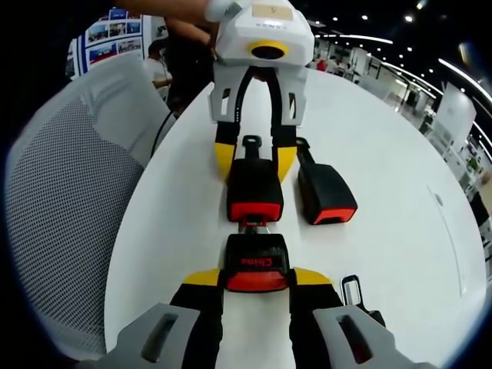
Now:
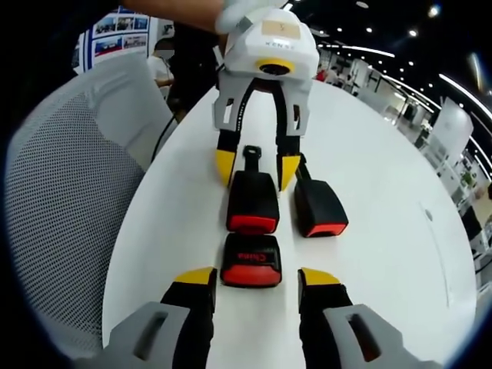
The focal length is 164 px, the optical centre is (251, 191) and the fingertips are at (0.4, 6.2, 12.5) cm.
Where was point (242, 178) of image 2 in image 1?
[243, 165]
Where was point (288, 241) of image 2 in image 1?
[294, 229]
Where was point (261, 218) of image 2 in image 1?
[265, 204]
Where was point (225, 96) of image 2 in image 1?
[221, 87]
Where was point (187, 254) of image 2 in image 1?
[191, 249]
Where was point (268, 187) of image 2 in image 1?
[271, 173]
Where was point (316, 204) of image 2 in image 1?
[322, 189]
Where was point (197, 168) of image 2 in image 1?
[197, 163]
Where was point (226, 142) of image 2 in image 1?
[224, 134]
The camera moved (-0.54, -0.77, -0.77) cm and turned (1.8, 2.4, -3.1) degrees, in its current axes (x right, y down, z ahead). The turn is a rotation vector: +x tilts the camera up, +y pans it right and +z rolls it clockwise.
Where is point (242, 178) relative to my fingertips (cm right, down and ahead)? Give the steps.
Same point in image 1: (243, 165)
Lens distortion: small
With the camera's turn undone = (243, 165) rotated by (-1.8, -2.4, 3.1) degrees = (237, 170)
Shift in y = 170 - 178 = -8 px, too small to triangulate
Estimated depth ≈ 18.2 cm
Right of the camera = (x - centre x) * depth / focal length = (242 - 251) * 18.2 / 164 = -1.0 cm
Down from the camera = (y - centre y) * depth / focal length = (178 - 191) * 18.2 / 164 = -1.4 cm
From the fingertips = (right, down, depth) - fingertips = (-1.0, -1.4, 18.2) - (0.4, 6.2, 12.5) = (-1.4, -7.6, 5.7) cm
Between the fingers? no
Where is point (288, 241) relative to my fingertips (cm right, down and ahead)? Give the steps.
Same point in image 1: (294, 229)
Lens distortion: small
With the camera's turn undone = (294, 229) rotated by (-1.8, -2.4, 3.1) degrees = (285, 236)
Shift in y = 236 - 241 = -5 px, too small to triangulate
Estimated depth ≈ 16.9 cm
Right of the camera ≈ 4.1 cm
Down from the camera ≈ 5.5 cm
From the fingertips = (right, down, depth) - fingertips = (4.1, 5.5, 16.9) - (0.4, 6.2, 12.5) = (3.7, -0.7, 4.4) cm
Between the fingers? no
